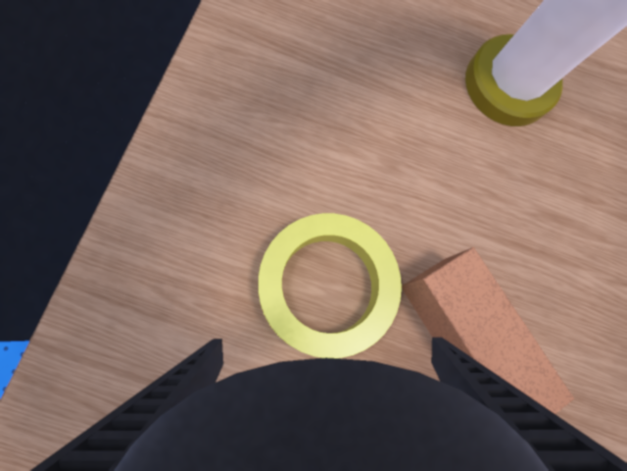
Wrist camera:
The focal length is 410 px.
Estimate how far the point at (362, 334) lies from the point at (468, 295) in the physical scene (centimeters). 8
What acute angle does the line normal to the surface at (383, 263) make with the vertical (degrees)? 0
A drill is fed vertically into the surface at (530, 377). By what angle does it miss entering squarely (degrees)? 0
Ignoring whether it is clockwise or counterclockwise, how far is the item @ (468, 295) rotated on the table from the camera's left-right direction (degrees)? 59
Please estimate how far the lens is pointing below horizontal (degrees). 75
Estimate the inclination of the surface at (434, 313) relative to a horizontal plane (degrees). 90
